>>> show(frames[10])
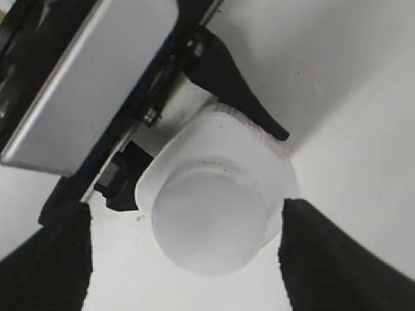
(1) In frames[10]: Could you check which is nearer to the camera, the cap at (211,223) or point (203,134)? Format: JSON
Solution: {"estimate": "cap at (211,223)"}
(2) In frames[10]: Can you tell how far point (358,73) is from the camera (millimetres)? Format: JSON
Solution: {"estimate_mm": 236}
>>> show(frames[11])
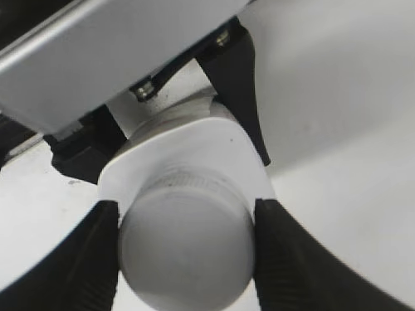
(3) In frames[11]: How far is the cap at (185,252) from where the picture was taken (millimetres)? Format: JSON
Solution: {"estimate_mm": 109}
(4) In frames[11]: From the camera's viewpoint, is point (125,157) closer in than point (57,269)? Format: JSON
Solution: {"estimate": false}
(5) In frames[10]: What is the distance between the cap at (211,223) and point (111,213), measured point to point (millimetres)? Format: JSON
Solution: {"estimate_mm": 156}
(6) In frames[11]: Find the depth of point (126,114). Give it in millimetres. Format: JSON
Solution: {"estimate_mm": 229}
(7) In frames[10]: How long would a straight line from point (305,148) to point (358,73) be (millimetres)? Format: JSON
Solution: {"estimate_mm": 52}
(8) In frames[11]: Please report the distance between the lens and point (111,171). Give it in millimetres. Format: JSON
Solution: {"estimate_mm": 135}
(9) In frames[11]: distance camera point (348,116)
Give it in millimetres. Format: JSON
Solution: {"estimate_mm": 224}
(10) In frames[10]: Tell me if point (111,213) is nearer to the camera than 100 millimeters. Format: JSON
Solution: {"estimate": false}
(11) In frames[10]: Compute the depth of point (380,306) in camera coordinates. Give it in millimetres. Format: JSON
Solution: {"estimate_mm": 71}
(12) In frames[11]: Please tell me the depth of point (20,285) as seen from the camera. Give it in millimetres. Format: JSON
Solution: {"estimate_mm": 76}
